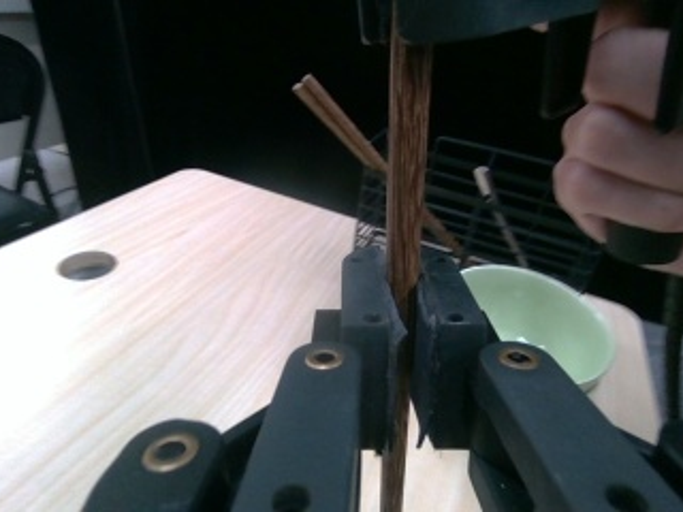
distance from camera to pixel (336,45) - 44 inches.
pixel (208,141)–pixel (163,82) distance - 8 inches.
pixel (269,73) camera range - 48 inches.
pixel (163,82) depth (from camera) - 55 inches.
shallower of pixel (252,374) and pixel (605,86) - Pixel (605,86).
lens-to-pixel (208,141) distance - 56 inches.
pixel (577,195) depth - 6 inches.
